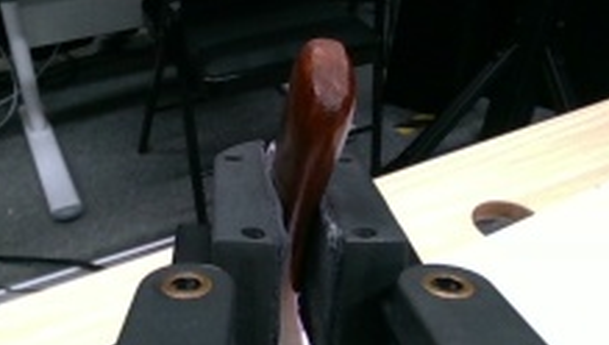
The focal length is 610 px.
Compute the depth of the spot at (18, 176) in camera coordinates. Measure in cm.
Approximately 144.5 centimetres
Can you tell me which is farther away, the spot at (323, 332) or the spot at (540, 235)?
The spot at (540, 235)
In this picture, how far from the camera is the spot at (173, 290) in cm?
Approximately 7.3 centimetres
Checking: how far is the spot at (132, 115) from my camera right now in cm?
Approximately 170.3 centimetres
I'd like the distance from the camera to the spot at (18, 293). Measure in cm.
Approximately 115.6 centimetres
Determine the distance from the spot at (173, 290) to the spot at (132, 115). Measure in cm.
Approximately 170.9 centimetres
What is the Euclidean distance between the spot at (540, 235) and the spot at (18, 176) in cm?
Approximately 135.8 centimetres
